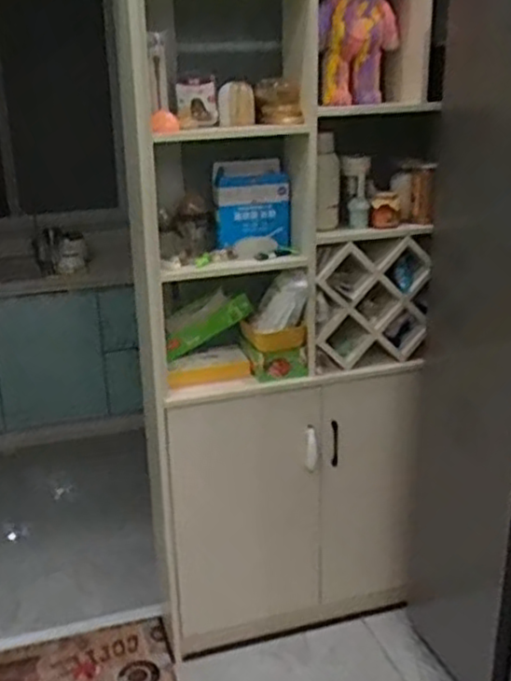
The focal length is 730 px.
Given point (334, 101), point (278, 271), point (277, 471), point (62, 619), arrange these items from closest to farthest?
point (334, 101) → point (278, 271) → point (277, 471) → point (62, 619)

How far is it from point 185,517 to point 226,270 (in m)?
0.671

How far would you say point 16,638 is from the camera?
7.135 ft

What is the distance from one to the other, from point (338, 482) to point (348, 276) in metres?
0.610

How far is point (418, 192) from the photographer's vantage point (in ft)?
5.908

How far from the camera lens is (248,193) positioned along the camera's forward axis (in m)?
1.720

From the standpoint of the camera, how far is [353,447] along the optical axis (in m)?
2.026

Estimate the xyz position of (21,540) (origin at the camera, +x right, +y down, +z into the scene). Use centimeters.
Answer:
(-80.8, 69.1, 251.0)

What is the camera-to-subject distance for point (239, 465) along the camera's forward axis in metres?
1.962

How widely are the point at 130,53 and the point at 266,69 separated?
31.6 centimetres

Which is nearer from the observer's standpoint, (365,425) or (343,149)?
(343,149)

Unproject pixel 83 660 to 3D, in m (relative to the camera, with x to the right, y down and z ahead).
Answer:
(-0.486, 0.905, 2.058)

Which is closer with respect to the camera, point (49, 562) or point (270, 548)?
point (270, 548)

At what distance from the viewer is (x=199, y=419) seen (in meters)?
1.851

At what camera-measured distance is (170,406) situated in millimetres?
1776

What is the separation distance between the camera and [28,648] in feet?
6.980

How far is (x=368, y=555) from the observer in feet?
7.277

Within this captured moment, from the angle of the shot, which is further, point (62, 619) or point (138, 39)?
point (62, 619)

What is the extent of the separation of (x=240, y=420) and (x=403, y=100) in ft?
2.842

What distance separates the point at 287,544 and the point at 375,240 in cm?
89.4

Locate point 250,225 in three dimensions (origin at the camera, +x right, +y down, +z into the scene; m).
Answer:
(-0.013, -0.275, 1.752)

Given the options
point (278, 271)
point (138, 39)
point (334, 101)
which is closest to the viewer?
point (138, 39)

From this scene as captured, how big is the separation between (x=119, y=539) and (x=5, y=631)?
1.657 feet
